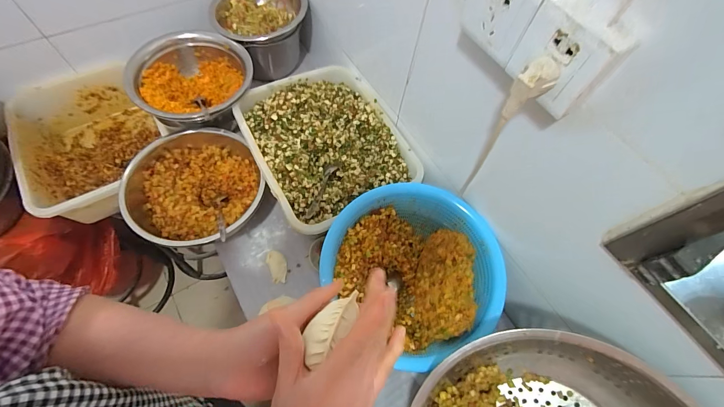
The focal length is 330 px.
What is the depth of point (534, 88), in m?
0.341
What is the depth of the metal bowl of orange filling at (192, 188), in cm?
69.6
